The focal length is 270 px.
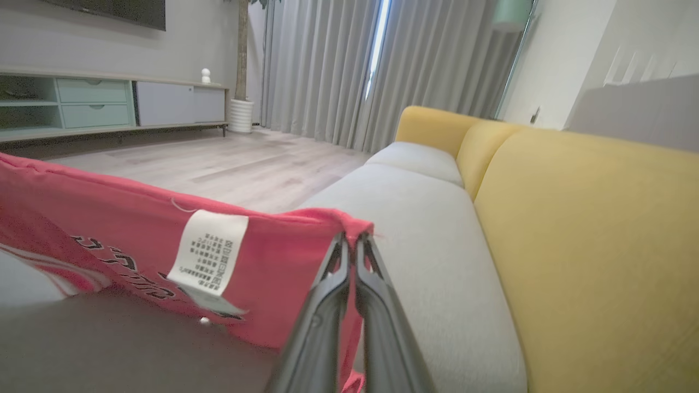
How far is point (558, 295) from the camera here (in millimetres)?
420

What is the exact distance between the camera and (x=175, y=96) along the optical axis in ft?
6.981

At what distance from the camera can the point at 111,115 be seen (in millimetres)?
1744

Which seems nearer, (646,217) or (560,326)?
(646,217)

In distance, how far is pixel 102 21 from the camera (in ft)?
5.769

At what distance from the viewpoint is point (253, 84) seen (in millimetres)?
3444

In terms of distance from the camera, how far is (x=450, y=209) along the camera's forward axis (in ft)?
2.957

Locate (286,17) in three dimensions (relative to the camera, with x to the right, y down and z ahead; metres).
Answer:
(-0.768, -2.464, 3.236)

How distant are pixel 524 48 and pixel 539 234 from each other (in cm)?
280.3

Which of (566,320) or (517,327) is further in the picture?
(517,327)

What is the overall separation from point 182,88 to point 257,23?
64.95 inches

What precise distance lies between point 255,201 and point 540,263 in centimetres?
136.0

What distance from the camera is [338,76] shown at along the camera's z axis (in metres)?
3.307

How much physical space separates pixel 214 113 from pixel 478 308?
113.30 inches

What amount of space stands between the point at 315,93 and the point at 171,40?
1635 millimetres

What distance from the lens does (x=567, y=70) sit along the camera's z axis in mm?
1383

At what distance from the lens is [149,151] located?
6.490 ft

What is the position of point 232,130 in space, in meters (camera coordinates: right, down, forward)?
(-1.331, -1.003, 3.050)

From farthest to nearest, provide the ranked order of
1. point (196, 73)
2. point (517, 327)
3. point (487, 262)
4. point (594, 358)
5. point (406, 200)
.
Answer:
point (196, 73) > point (406, 200) > point (487, 262) > point (517, 327) > point (594, 358)

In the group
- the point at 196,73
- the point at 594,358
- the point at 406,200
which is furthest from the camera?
the point at 196,73

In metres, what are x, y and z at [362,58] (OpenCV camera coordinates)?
(0.150, -1.891, 3.163)

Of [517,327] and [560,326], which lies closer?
[560,326]

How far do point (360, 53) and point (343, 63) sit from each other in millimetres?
238
